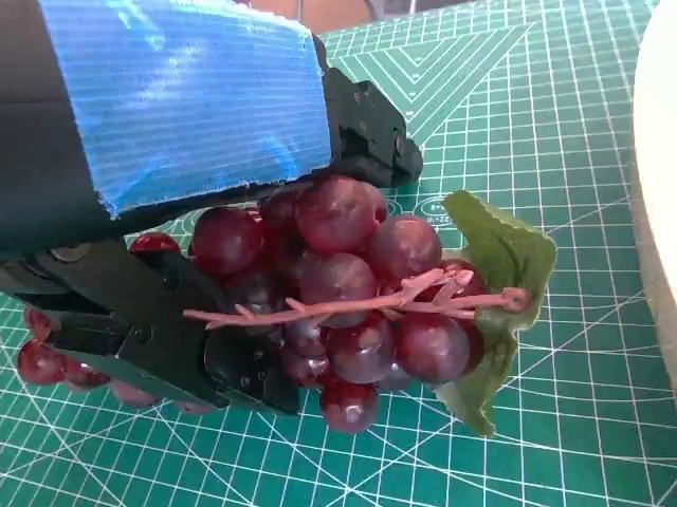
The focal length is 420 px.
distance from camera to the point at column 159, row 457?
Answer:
~154 mm.
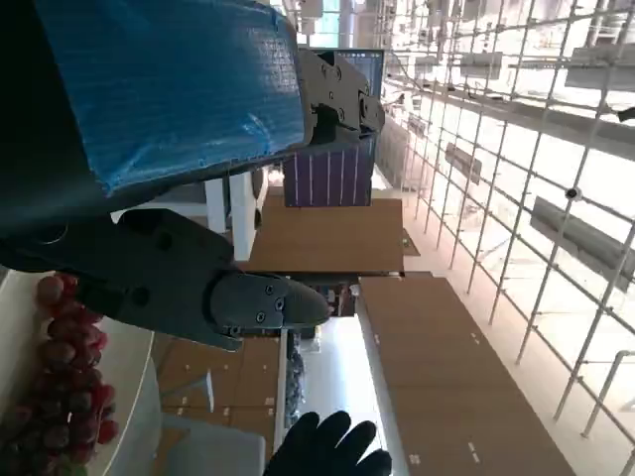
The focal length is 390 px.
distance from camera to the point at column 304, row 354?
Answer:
~3019 mm.
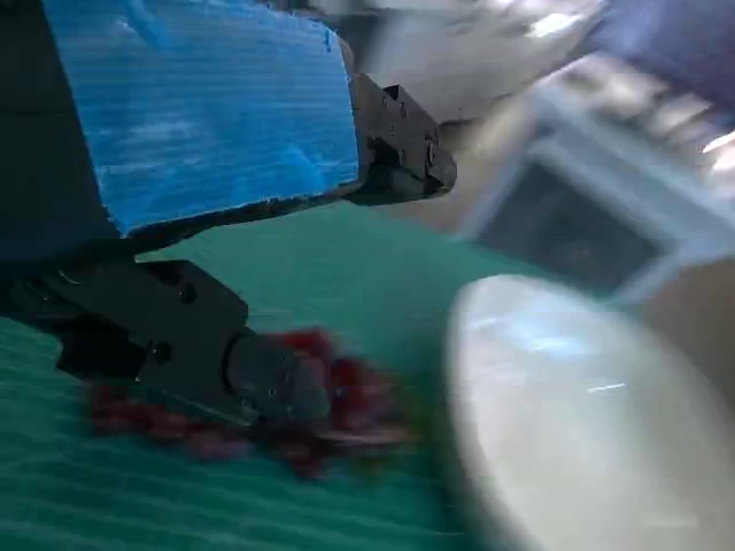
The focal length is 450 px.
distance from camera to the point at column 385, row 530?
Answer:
~235 mm.
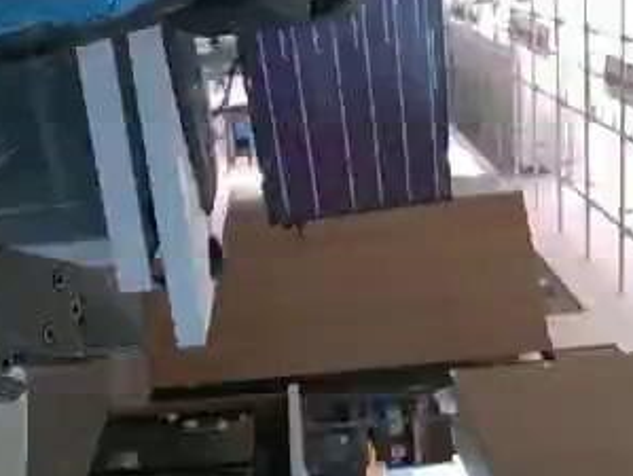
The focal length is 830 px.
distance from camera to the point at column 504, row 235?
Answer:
~4245 mm.
